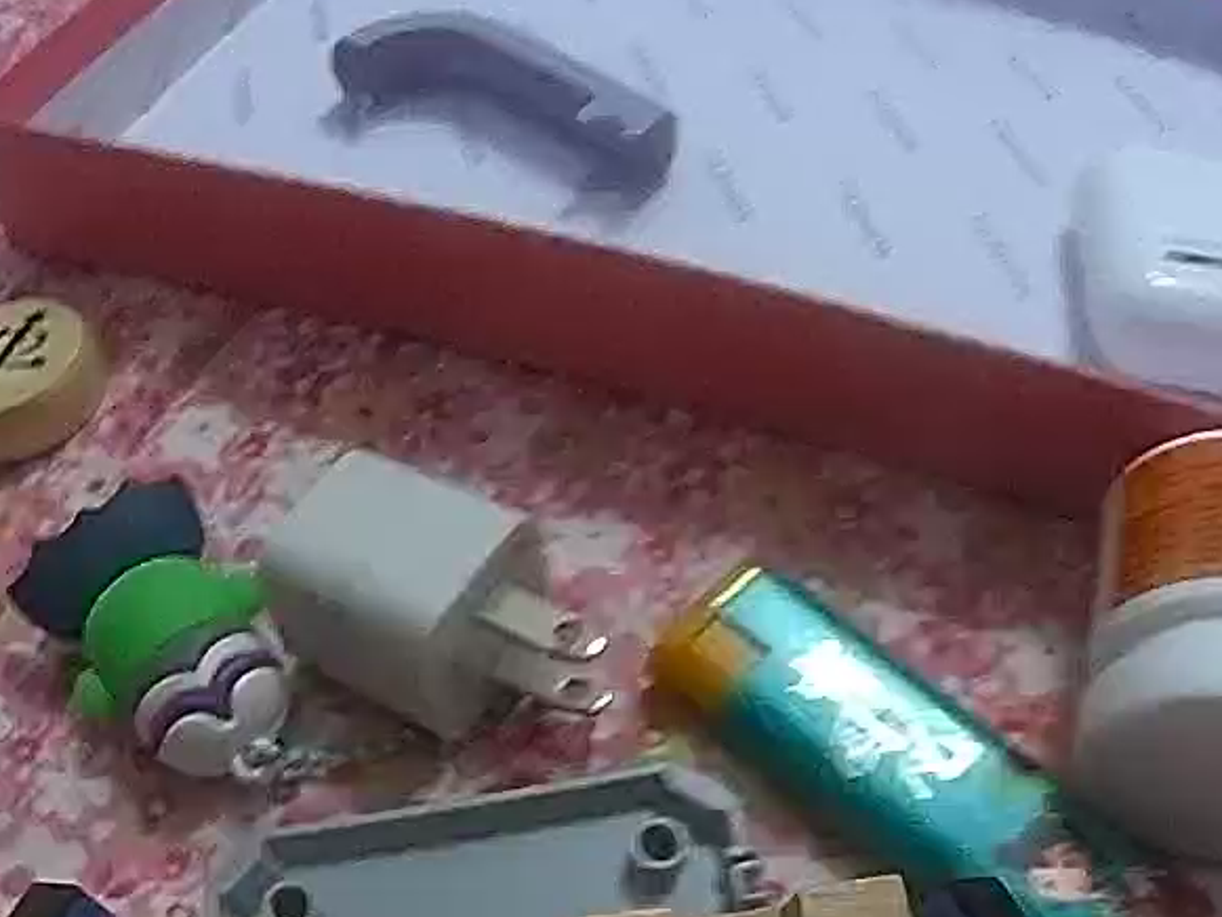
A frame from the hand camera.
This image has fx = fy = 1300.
> With the origin at the teal lighter seen at x=854, y=741 and x increasing to the left in the image, is the white plug charger seen at x=417, y=594's x coordinate positive or negative?
positive
> Approaching the wooden chess disc seen at x=17, y=377 to sweep it over to the white plug charger seen at x=417, y=594: come at it from the left or right, in camera terms?
left
> Suppose the teal lighter seen at x=854, y=741 is rotated so it points at the wooden chess disc seen at x=17, y=377. Does it then point right or left in the camera's view?
left
